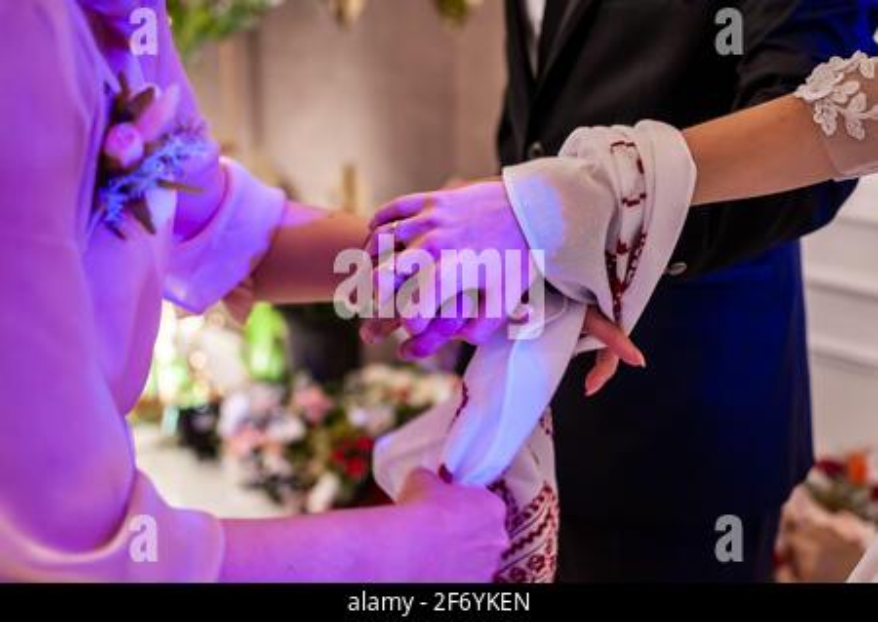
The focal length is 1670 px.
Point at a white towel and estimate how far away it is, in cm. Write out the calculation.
Location: (519, 379)
Edges: (496, 578), (648, 121)
Size in pixels = sqrt((648 - 496)^2 + (578 - 121)^2) = 482 px
Physical size ≈ 42.0 cm
Distance from the camera = focal length * physical size / size in pixels = 1670 * 42.0 / 482 = 145.5 cm
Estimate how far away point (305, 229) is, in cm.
174.5
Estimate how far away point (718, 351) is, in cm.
188.9
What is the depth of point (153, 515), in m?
1.317
